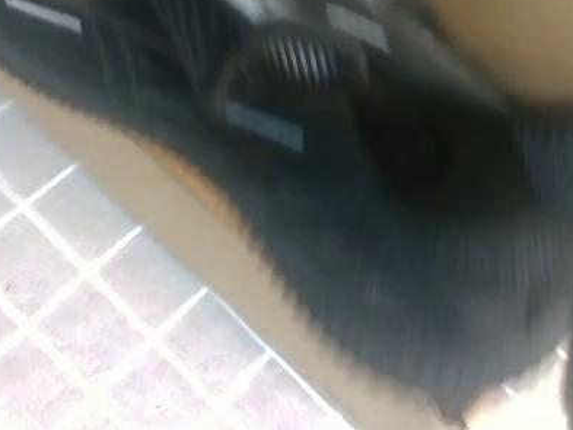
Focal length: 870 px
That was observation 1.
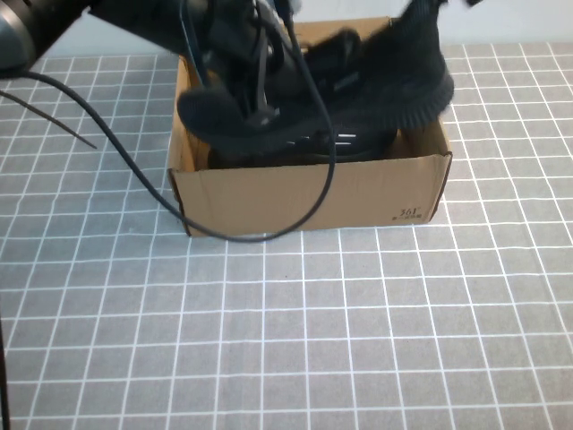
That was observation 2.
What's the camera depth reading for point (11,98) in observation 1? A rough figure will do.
48 cm.
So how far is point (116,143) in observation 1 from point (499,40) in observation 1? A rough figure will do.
23 cm.
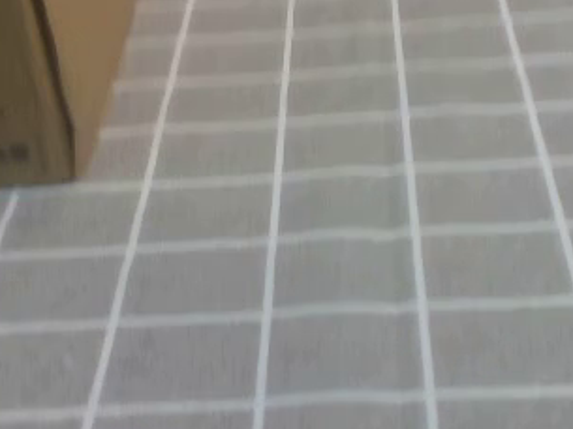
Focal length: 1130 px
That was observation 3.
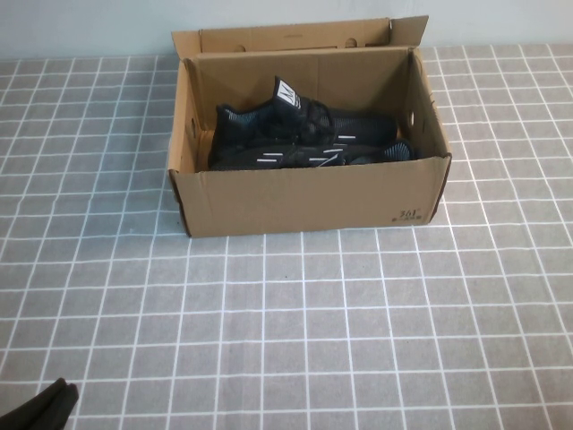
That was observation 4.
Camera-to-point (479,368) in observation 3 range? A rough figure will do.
32 cm.
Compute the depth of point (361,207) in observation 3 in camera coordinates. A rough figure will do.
39 cm.
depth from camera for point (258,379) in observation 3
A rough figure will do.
32 cm.
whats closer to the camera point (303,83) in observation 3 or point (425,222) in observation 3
Point (425,222) in observation 3.
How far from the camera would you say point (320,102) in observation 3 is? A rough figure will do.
45 cm.
